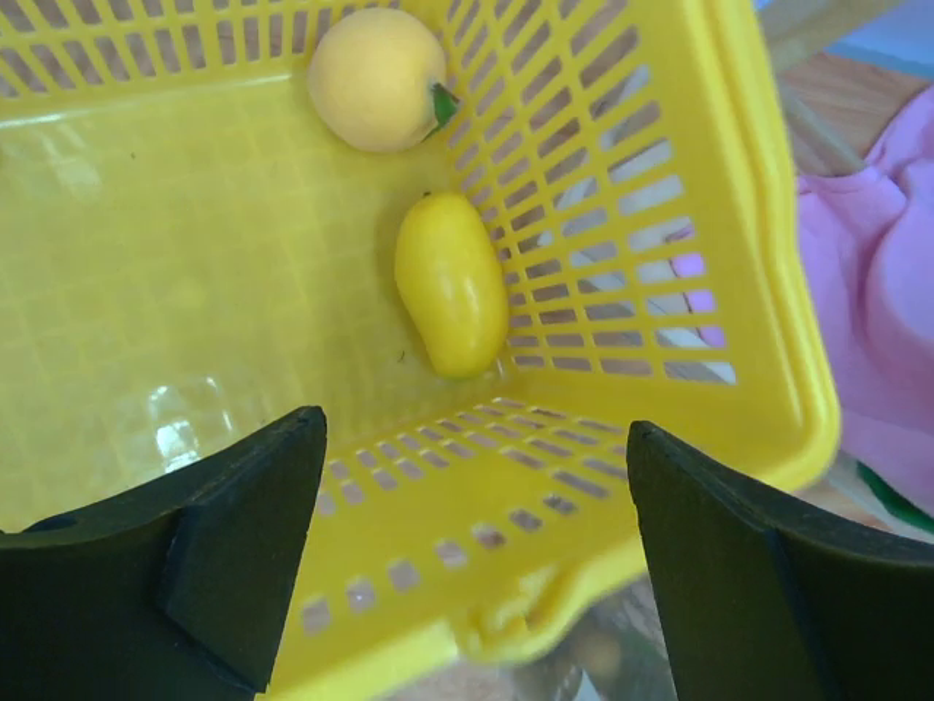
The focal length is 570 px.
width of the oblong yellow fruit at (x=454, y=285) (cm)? I'd estimate 6.6 centimetres.
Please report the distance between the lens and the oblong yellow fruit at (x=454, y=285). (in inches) Around 13.8 inches.
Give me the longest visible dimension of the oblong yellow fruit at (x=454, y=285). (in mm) Roughly 114 millimetres at its longest.
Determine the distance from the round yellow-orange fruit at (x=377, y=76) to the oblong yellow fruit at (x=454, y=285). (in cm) About 12.6 centimetres.
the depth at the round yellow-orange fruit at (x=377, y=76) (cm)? Around 32.0 centimetres.
